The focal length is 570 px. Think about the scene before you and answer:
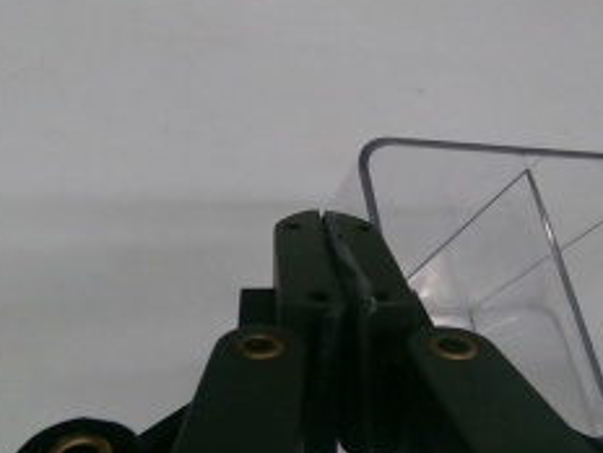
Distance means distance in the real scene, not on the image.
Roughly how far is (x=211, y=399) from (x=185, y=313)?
0.131 meters

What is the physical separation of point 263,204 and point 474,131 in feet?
0.373

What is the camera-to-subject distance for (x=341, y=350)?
0.086 m

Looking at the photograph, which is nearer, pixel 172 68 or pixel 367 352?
pixel 367 352

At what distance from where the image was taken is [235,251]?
208 millimetres

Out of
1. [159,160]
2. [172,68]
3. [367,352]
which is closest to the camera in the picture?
[367,352]

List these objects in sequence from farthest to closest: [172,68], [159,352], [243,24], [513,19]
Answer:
[513,19]
[243,24]
[172,68]
[159,352]

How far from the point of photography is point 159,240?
7.96 inches

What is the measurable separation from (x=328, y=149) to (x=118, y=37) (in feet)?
0.332

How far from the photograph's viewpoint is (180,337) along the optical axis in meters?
0.188

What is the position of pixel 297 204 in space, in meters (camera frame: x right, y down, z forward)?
(-0.002, -0.008, 0.225)

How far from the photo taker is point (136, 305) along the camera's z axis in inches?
7.42

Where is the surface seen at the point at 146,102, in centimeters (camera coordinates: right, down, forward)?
(-6.3, -5.0, 22.9)

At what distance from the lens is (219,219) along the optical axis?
21.3cm

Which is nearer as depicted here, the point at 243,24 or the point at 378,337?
the point at 378,337

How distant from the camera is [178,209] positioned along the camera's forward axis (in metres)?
0.210

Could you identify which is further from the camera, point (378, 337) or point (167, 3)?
point (167, 3)

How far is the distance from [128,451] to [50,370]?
12.9 centimetres

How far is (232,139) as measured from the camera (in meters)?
0.232

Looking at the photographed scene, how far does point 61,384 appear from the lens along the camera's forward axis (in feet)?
0.558

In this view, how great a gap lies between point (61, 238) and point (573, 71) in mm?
273

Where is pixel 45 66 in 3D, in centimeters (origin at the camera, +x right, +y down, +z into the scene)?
(-10.2, -6.3, 22.4)
